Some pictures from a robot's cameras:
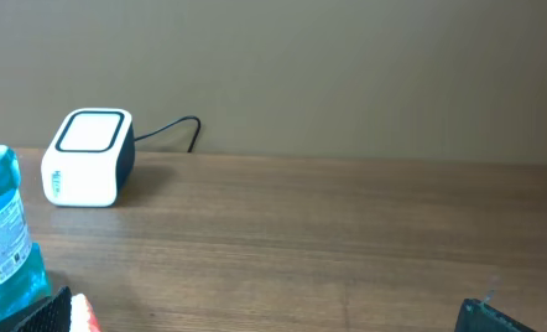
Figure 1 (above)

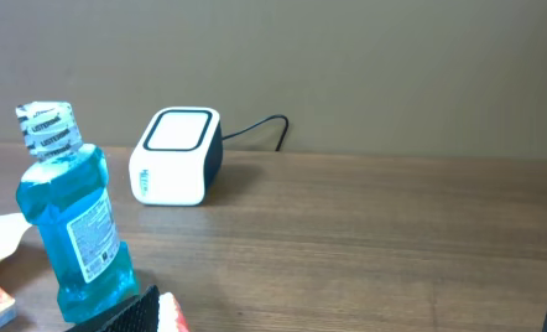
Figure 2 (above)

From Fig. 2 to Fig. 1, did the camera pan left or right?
right
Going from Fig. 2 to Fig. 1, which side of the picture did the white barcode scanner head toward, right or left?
left
